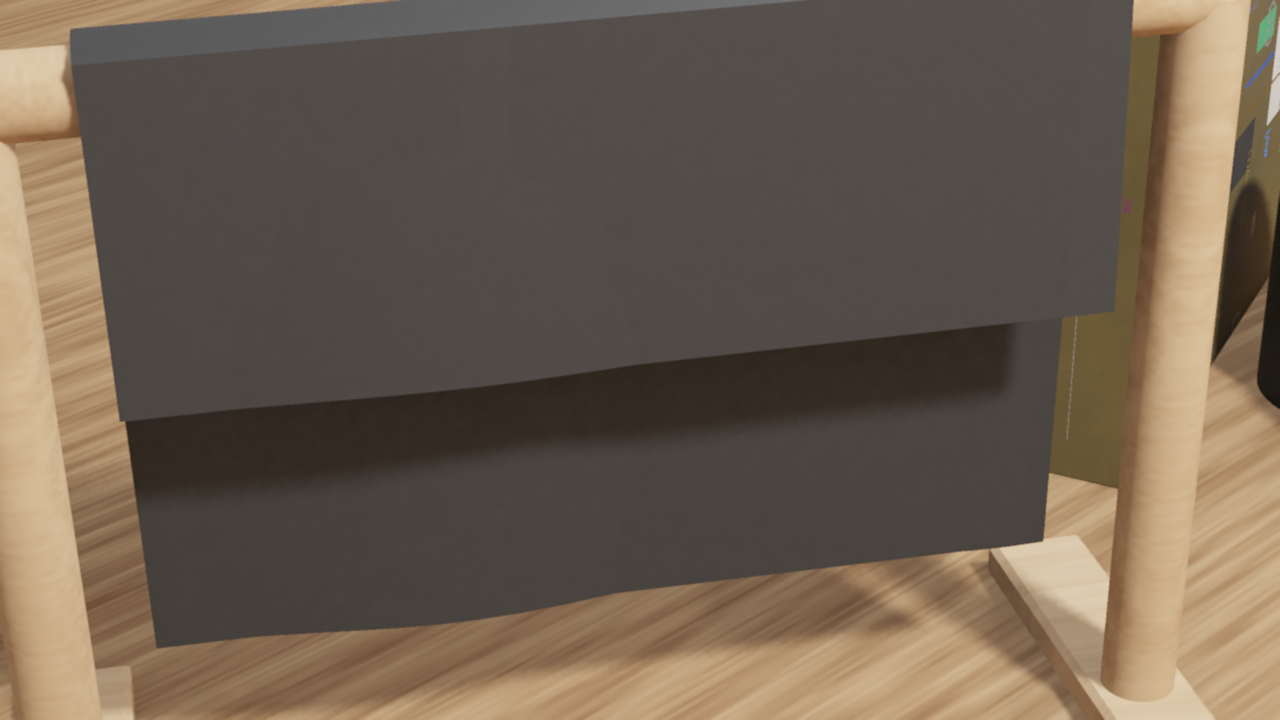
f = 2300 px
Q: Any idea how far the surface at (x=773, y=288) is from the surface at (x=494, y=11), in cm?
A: 9.7
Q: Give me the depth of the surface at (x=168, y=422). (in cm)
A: 57.4
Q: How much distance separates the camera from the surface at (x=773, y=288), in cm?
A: 55.6
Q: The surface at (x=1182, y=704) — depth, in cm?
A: 64.8
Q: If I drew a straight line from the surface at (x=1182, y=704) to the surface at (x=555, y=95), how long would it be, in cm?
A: 26.5
